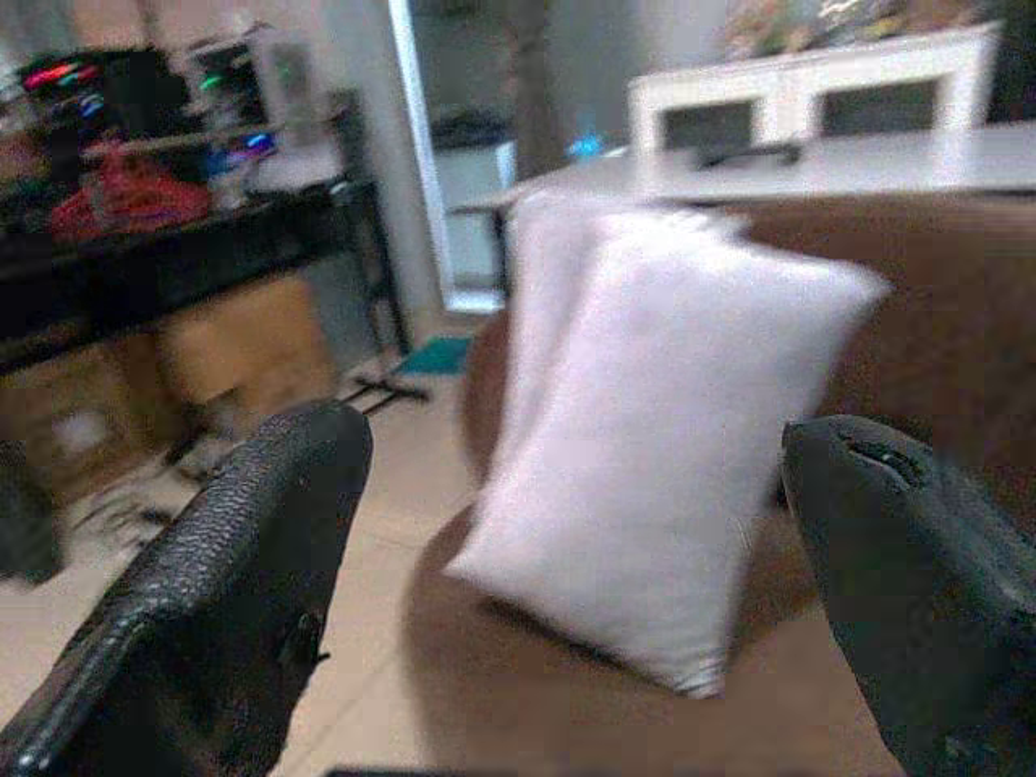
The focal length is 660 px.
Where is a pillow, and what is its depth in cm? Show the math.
Position in the image: (706, 339)
Edges: (580, 639), (743, 243)
Apparent size = √((743 - 580)² + (639 - 243)²) = 428 px
Physical size ≈ 39.5 cm
Depth = focal length · physical size / apparent size = 660 · 39.5 / 428 = 60.9 cm
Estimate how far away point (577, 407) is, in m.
0.62
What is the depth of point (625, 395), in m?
0.59
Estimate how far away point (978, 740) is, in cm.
6.4
